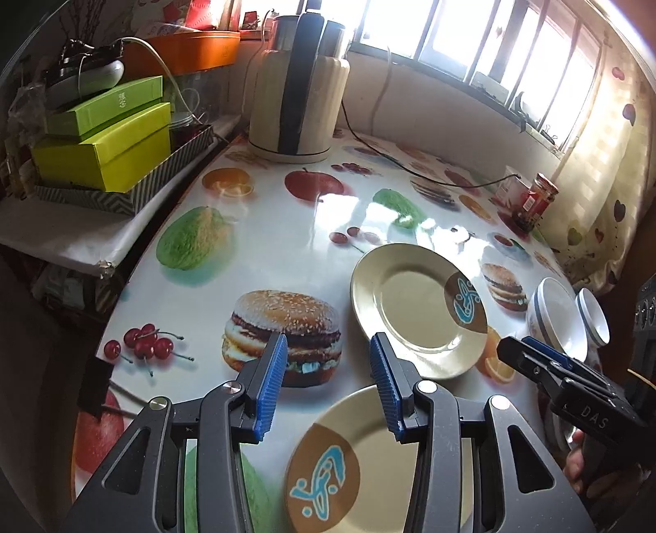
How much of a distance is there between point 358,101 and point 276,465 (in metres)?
0.65

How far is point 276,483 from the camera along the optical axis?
123 millimetres

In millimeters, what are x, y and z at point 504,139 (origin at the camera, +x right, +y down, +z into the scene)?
(486, -370, 485)

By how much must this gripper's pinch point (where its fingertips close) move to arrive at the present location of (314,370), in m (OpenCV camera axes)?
(-0.009, 0.038, 0.051)

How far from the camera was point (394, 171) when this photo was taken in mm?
431

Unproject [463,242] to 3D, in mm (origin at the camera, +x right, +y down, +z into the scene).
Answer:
(205, -48, 333)

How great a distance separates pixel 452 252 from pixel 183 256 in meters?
0.32

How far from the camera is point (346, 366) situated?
0.619ft

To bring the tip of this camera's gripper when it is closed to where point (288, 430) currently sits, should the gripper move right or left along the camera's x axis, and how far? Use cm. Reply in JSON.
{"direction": "left", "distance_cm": 2.6}

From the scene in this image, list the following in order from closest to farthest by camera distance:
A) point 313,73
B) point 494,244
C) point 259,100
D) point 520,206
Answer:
1. point 313,73
2. point 259,100
3. point 494,244
4. point 520,206

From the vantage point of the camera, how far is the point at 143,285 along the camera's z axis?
0.19m

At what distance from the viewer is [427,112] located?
1.579ft

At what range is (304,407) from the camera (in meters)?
0.16

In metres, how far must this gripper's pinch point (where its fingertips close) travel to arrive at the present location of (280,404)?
0.07

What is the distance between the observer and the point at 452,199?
417 millimetres

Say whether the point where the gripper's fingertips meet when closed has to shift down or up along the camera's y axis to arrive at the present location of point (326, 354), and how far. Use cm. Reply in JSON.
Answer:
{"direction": "down", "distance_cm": 2.8}

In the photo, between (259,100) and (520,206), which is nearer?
(259,100)

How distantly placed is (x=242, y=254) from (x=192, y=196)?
0.399ft

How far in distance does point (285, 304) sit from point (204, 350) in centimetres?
7.9

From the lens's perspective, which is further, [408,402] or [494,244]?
[494,244]

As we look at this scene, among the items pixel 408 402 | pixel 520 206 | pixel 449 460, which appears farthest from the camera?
pixel 520 206

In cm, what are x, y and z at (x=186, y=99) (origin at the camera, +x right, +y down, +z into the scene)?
(-25.4, -31.9, 32.1)

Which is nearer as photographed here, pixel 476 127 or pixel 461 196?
pixel 461 196

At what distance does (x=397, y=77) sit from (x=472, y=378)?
0.59 meters

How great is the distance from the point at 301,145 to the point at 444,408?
0.37 meters

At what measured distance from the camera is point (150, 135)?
0.811 feet

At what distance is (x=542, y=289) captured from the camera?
0.20 metres
